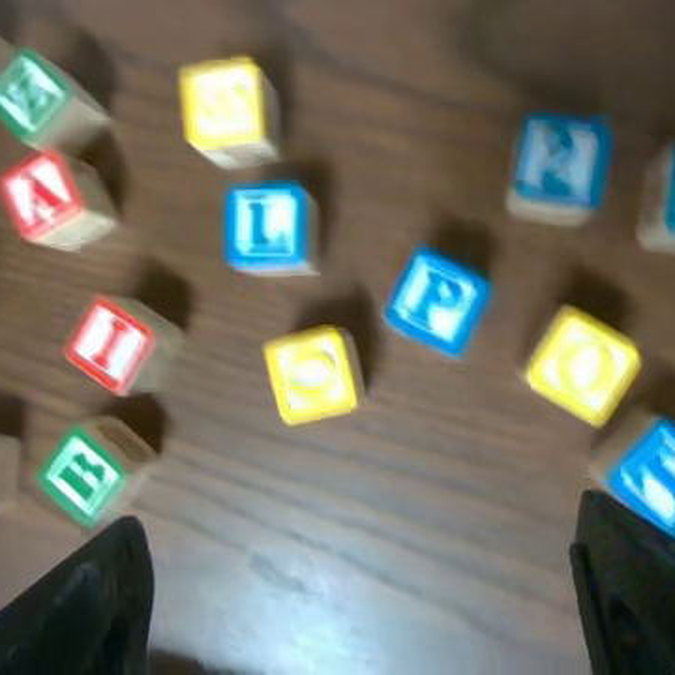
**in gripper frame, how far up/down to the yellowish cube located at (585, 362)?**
2.6 centimetres down

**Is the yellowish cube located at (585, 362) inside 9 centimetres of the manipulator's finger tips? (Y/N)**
N

